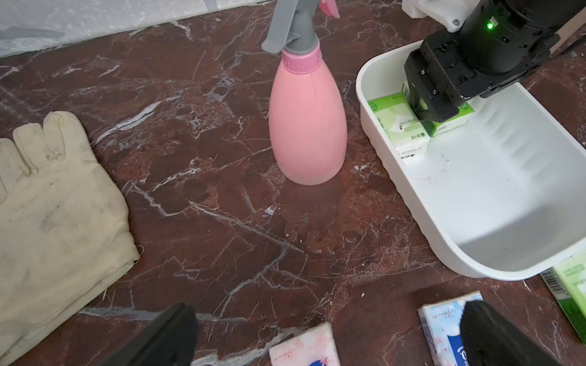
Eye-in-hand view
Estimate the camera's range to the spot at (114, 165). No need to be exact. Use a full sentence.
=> The spot at (114, 165) is at a depth of 37cm.
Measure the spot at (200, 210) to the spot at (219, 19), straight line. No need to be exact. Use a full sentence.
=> Measured point to point, the spot at (200, 210) and the spot at (219, 19) are 32cm apart.
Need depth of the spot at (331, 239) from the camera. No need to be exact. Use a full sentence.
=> By my estimate, the spot at (331, 239) is 29cm from the camera.
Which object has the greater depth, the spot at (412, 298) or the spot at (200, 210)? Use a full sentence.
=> In this photo, of the spot at (412, 298) and the spot at (200, 210), the more distant one is the spot at (200, 210).
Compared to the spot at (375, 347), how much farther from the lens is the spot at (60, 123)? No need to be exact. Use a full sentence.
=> Along the depth axis, the spot at (60, 123) lies beyond the spot at (375, 347) by 14cm.
